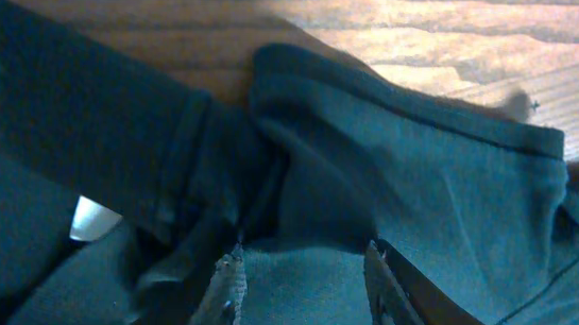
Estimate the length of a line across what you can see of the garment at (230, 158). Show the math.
Actual span ≈ 22.1 cm
Opposite edges: (11, 158), (561, 158)
Apparent span = 561 - 11 = 550 px
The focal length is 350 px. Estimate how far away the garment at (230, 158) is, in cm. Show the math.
Distance from the camera = focal length · actual span / apparent span = 350 · 22.1 / 550 = 14.1 cm
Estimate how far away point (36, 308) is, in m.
0.115
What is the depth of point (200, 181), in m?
0.117
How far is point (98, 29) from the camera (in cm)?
11.0
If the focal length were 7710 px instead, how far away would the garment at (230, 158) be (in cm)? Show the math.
Distance from the camera = focal length · actual span / apparent span = 7710 · 22.1 / 550 = 309.8 cm
